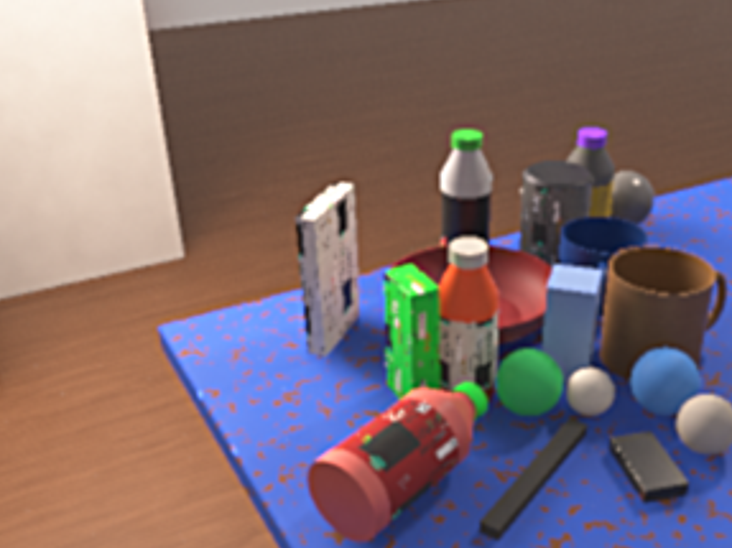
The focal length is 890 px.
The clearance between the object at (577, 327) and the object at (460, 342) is 4.4 cm.
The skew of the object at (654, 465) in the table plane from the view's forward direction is 9 deg.
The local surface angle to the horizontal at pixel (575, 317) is 90 deg.
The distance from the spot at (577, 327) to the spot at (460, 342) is 10.7 cm.
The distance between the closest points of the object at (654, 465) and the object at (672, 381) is 2.6 cm.
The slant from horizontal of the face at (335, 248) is 90 deg.
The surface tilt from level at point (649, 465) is 1 deg.
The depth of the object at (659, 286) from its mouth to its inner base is 9.2 cm.
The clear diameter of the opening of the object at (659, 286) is 9.0 cm.
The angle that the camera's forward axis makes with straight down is 62 deg.
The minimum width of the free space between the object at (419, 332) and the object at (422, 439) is 3.1 cm.
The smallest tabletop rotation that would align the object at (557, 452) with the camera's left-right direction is 53 deg.
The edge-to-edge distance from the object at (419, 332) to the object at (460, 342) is 0.7 cm.
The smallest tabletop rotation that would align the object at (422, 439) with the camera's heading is 43 deg.
